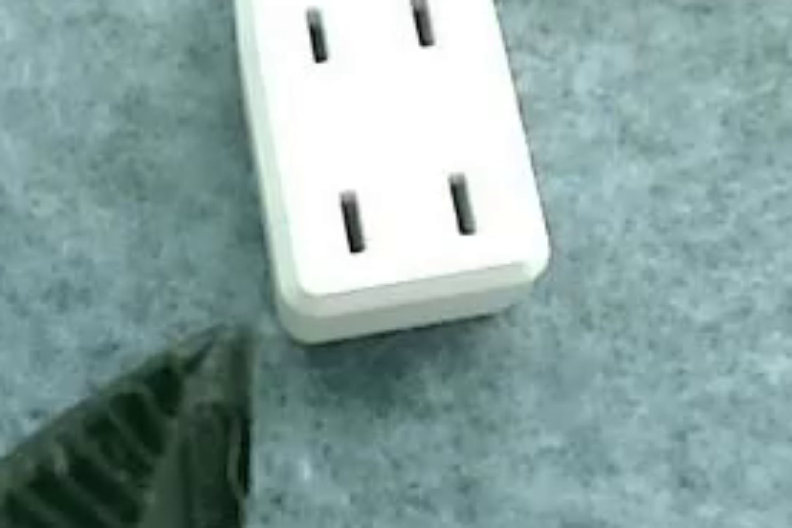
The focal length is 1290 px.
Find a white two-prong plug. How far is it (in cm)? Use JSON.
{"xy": [377, 84], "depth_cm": 14.3}
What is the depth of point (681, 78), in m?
0.165
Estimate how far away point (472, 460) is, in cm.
14.9
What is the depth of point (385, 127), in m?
0.141
